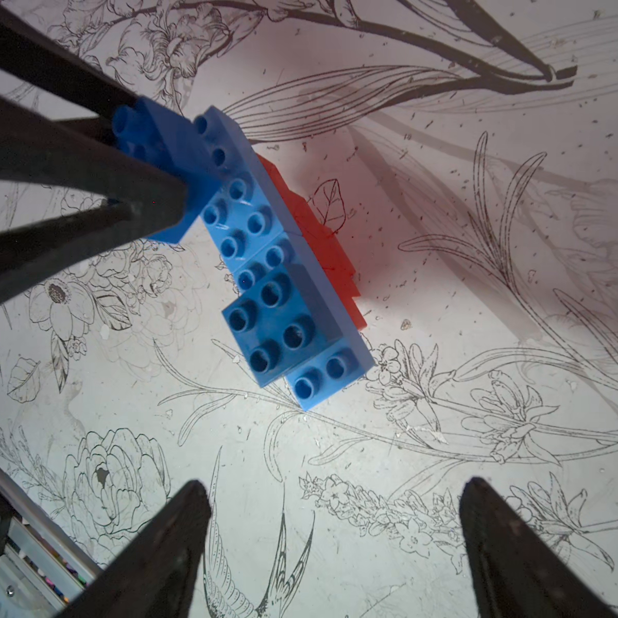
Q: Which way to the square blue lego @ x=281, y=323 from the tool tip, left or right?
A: left
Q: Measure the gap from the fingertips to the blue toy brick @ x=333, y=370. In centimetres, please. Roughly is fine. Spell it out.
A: four centimetres
